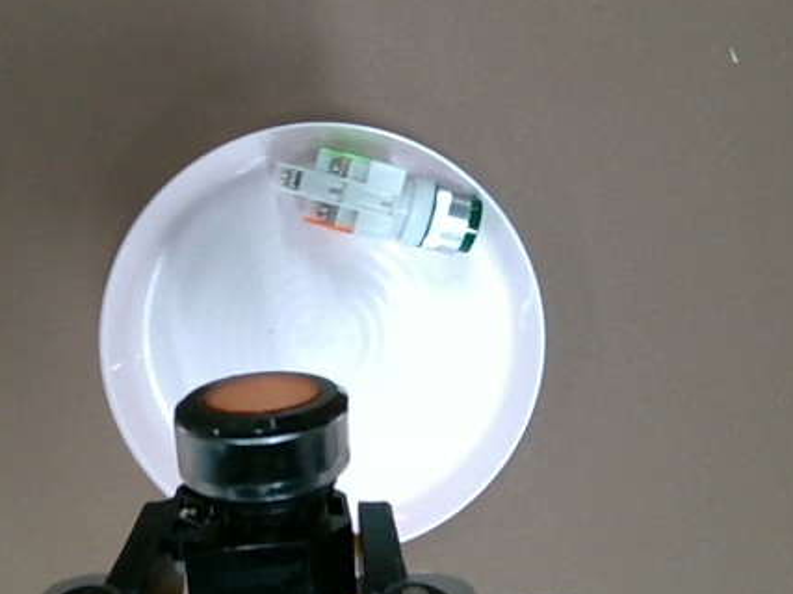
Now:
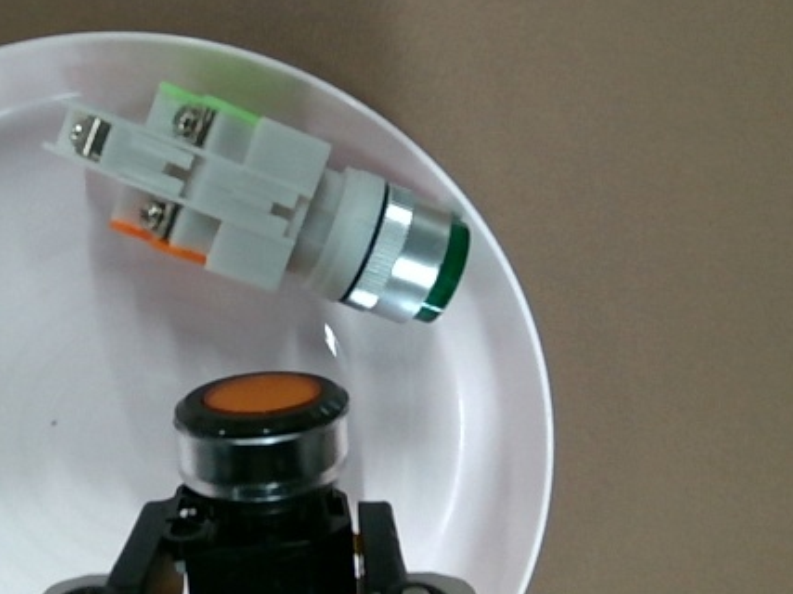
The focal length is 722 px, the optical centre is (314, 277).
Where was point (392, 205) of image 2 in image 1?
[440, 194]
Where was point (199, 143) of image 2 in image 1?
[344, 176]
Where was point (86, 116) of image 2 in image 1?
[288, 169]
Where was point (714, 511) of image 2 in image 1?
[652, 350]
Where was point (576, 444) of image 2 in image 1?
[563, 317]
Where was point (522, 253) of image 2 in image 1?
[518, 211]
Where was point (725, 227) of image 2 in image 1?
[635, 183]
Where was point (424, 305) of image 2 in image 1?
[461, 243]
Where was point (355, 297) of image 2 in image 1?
[426, 243]
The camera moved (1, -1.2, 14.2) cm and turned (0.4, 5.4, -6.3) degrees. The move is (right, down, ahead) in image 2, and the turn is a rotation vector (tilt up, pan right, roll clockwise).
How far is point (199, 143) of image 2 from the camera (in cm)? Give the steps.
Same point in image 1: (344, 176)
Lens distortion: small
Without the rotation = (344, 176) rotated by (-0.4, -5.4, 6.3) degrees = (287, 181)
Disparity in x = 287 - 199 = 88 px
Pixels from centre = 287 - 314 = -27 px
Depth = (focal length * move right - pixels from centre * move ahead) / disparity = (722 * 1 - (-27) * 14.2) / 88 = (722 - (-383.4)) / 88 = 1105.4 / 88 = 12.6 cm
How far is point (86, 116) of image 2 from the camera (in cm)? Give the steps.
Same point in image 1: (288, 169)
Lens distortion: small
Without the rotation = (288, 169) rotated by (-0.4, -5.4, 6.3) degrees = (231, 167)
Disparity in x = 231 - 86 = 145 px
Pixels from centre = 231 - 314 = -83 px
Depth = (focal length * move right - pixels from centre * move ahead) / disparity = (722 * 1 - (-83) * 14.2) / 145 = (722 - (-1178.6)) / 145 = 1900.6 / 145 = 13.1 cm
